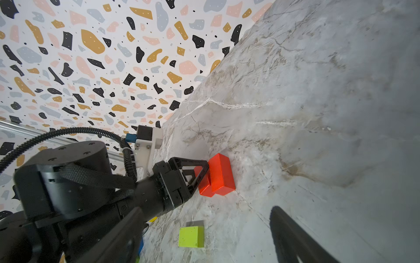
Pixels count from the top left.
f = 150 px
1. In a straight line, how far is the lime block at (190, 236) from the fingertips?
Straight-line range from the fingertips to the lime block at (190, 236): 21.9 cm.
